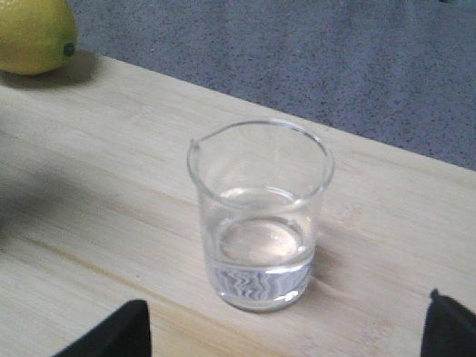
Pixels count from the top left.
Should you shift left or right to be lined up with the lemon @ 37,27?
Left
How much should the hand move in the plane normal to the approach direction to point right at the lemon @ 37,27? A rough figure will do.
14 cm left, then 8 cm up
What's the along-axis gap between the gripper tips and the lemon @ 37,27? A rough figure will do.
Roughly 18 cm
